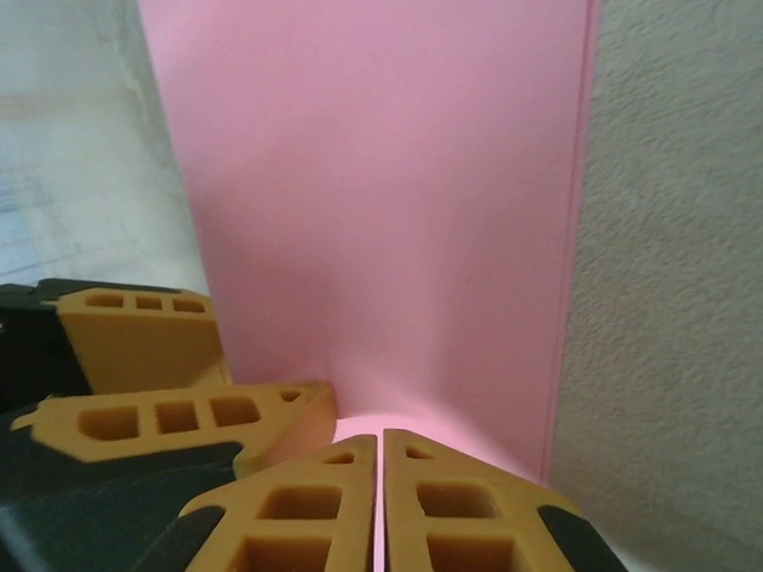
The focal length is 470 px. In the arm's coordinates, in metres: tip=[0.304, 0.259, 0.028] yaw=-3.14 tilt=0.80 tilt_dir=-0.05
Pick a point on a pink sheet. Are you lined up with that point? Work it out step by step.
Pink sheet: pixel (379, 154)
Where the gripper would land, going straight down: (440, 411)
Gap right in the picture: about -0.017 m
Gap up in the picture: about 0.054 m
Picture right, in the arm's axes = (cos(yaw), sin(yaw)) = (cos(-3.14), sin(-3.14)) = (-1.000, -0.002)
Picture up, in the arm's axes = (-sin(yaw), cos(yaw)) = (0.002, -1.000)
Move = gap right * picture right + gap up * picture up = -0.017 * (-1.000, -0.002) + 0.054 * (0.002, -1.000) = (0.017, -0.054) m
Goal = tip + move = (0.304, 0.259) + (0.017, -0.054) = (0.321, 0.205) m
Distance to move = sqrt(0.017^2 + (-0.054)^2) = 0.057 m
Lined up (within 0.02 m)? 0.057 >= 0.02, so no
